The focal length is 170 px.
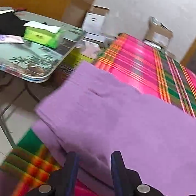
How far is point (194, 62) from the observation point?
1623mm

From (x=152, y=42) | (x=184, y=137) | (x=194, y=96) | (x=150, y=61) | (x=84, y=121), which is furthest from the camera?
(x=152, y=42)

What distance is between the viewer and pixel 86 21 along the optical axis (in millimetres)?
1340

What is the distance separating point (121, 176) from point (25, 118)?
1037 millimetres

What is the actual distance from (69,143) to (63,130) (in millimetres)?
15

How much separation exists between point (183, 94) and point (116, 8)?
1.228m

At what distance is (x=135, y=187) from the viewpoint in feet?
0.246

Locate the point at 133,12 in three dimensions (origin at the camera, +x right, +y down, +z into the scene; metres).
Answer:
(0.315, -0.765, 1.331)

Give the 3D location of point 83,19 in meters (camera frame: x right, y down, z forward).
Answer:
(-0.122, -0.702, 1.388)

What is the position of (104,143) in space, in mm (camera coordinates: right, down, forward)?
(7, 46, 164)

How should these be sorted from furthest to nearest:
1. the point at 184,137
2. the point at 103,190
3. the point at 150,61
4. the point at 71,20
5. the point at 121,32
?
1. the point at 121,32
2. the point at 71,20
3. the point at 150,61
4. the point at 184,137
5. the point at 103,190

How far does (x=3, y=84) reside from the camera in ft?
3.445

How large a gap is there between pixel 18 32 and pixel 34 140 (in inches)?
21.85

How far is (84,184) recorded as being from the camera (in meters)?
0.136

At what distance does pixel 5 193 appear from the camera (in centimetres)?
10.3

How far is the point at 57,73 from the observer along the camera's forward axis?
4.180 ft

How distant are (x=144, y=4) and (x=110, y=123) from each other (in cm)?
143.1

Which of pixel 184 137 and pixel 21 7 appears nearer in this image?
pixel 184 137

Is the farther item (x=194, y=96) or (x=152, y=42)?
(x=152, y=42)

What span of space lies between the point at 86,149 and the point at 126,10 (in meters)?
1.475

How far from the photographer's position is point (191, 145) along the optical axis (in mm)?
209

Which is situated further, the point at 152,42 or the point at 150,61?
the point at 152,42

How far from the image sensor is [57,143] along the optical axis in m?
0.150
